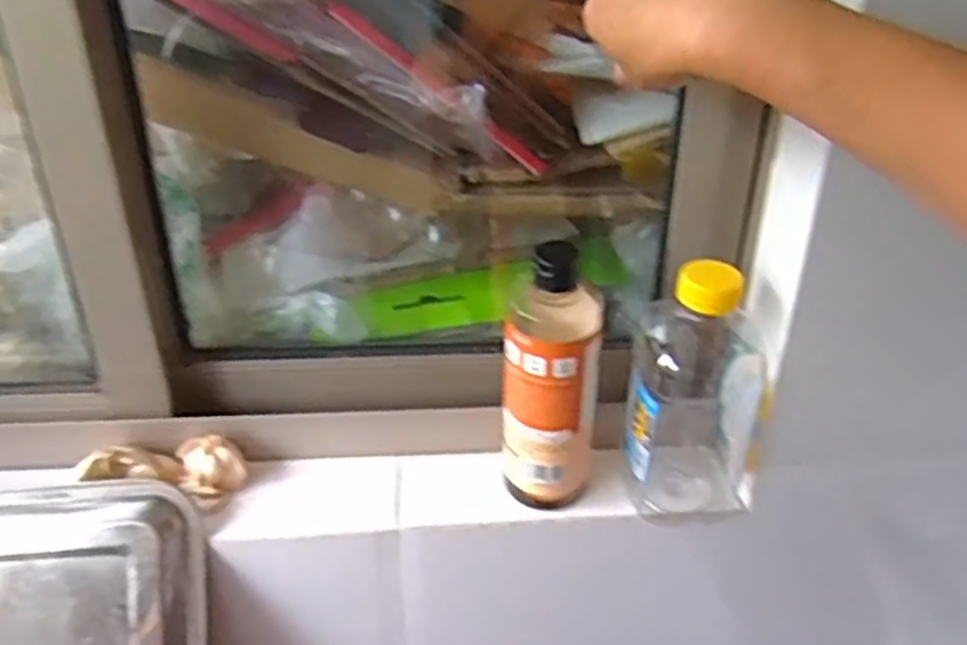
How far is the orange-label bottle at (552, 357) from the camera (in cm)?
57.8
